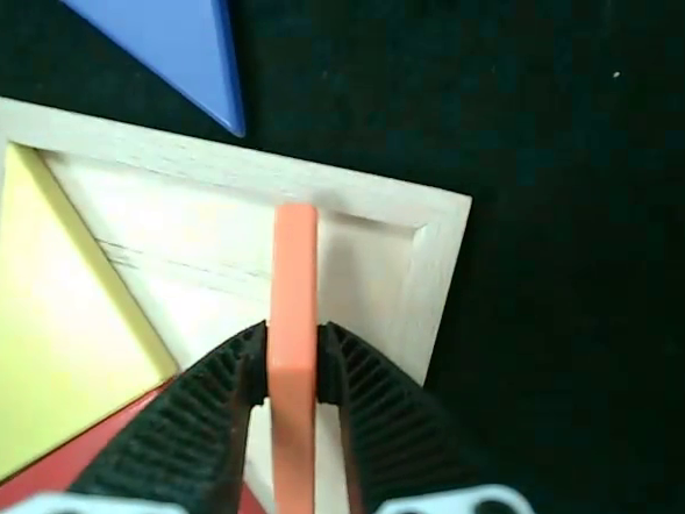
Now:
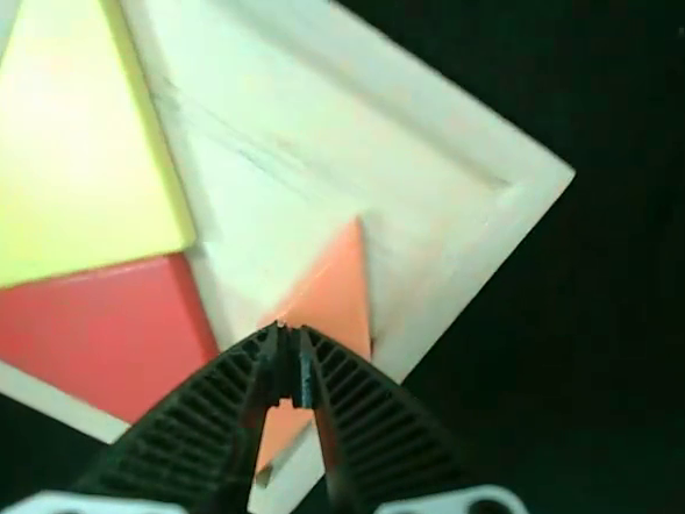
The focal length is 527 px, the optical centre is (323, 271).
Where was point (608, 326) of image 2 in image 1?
[672, 362]
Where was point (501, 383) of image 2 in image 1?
[582, 451]
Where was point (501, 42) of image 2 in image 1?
[455, 134]
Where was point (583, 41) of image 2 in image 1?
[528, 110]
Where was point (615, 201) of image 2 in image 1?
[623, 237]
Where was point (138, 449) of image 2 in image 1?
on the gripper
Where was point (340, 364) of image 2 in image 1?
on the gripper
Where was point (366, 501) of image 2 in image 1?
on the gripper
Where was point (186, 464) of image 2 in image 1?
on the gripper
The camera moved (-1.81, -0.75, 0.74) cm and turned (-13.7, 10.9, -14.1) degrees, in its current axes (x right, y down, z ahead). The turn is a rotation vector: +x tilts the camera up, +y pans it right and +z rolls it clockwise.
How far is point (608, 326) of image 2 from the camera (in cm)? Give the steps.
Match in image 1: (672, 362)
Lens distortion: small
Corrected for the turn = (672, 362) rotated by (13.7, -10.9, 14.1) degrees = (523, 294)
Shift in x = 523 - 608 = -85 px
Pixels from centre = 523 - 323 = 200 px
Depth = (focal length · move right - pixels from centre · move ahead) / shift = (527 · (-1.81) - 200 · 0.74) / (-85) = (-953.87 - 148) / (-85) = -1101.87 / (-85) = 13.0 cm
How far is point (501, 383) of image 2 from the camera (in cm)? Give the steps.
Match in image 1: (582, 451)
Lens distortion: small
Corrected for the turn = (582, 451) rotated by (13.7, -10.9, 14.1) degrees = (426, 351)
Shift in x = 426 - 501 = -75 px
Pixels from centre = 426 - 323 = 103 px
Depth = (focal length · move right - pixels from centre · move ahead) / shift = (527 · (-1.81) - 103 · 0.74) / (-75) = (-953.87 - 76.22) / (-75) = -1030.09 / (-75) = 13.7 cm
